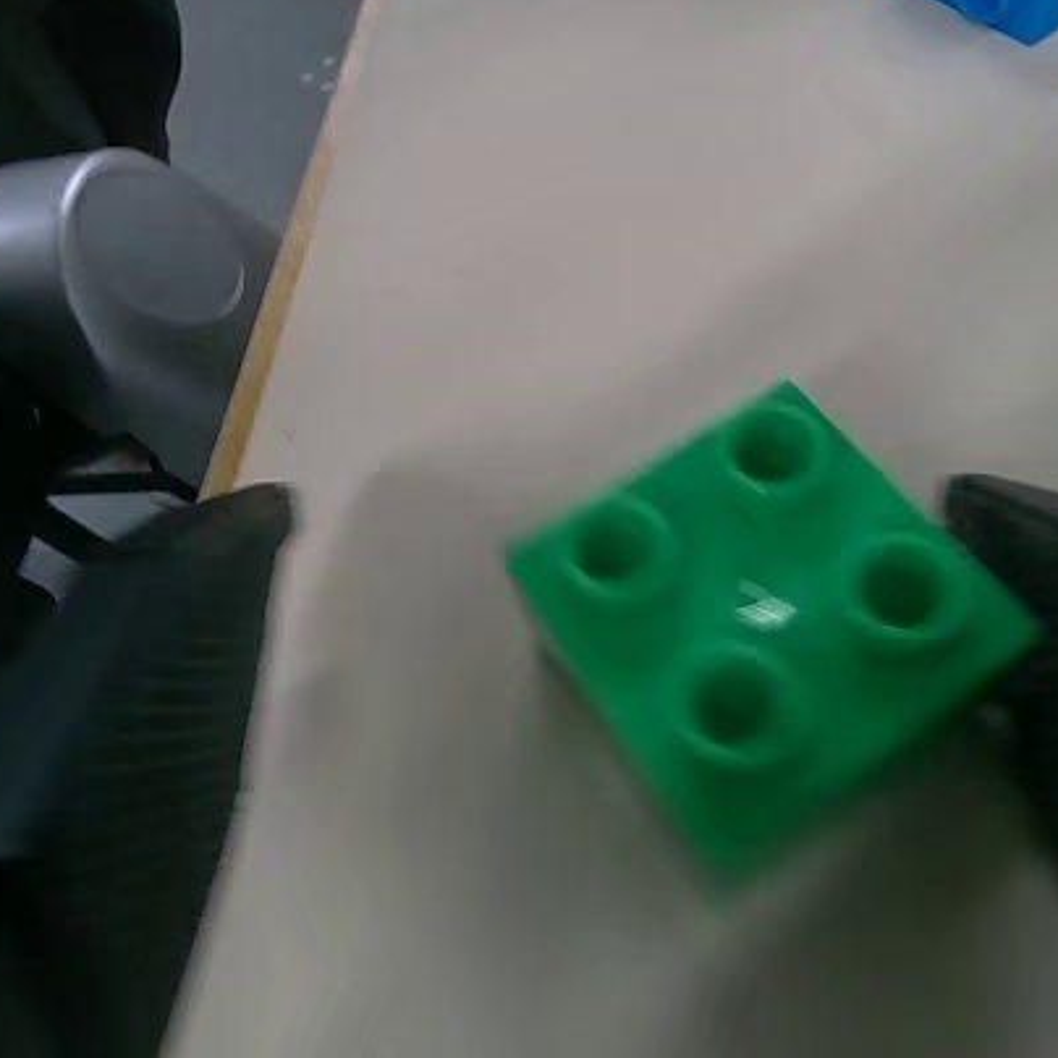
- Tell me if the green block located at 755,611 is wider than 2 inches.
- nope
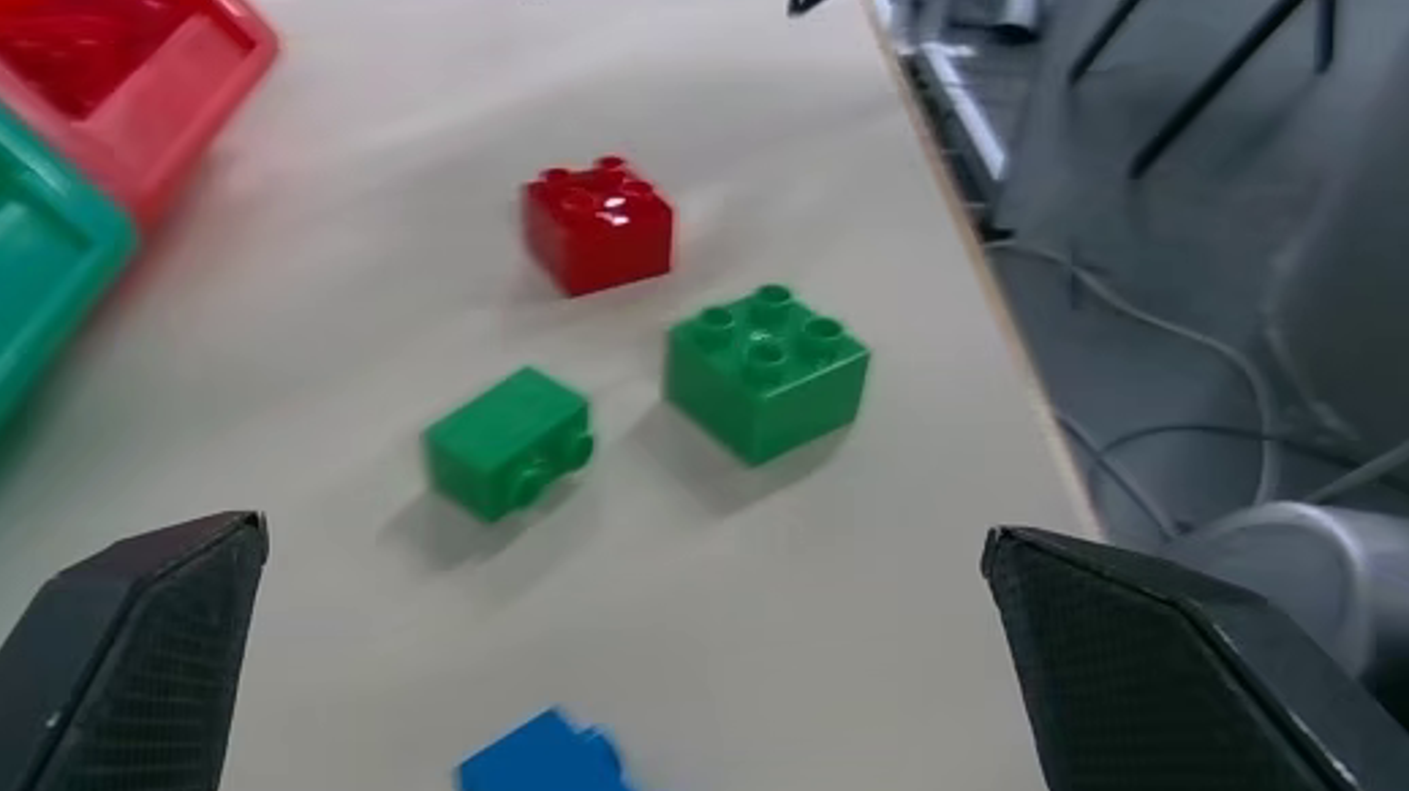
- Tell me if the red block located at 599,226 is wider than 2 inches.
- nope
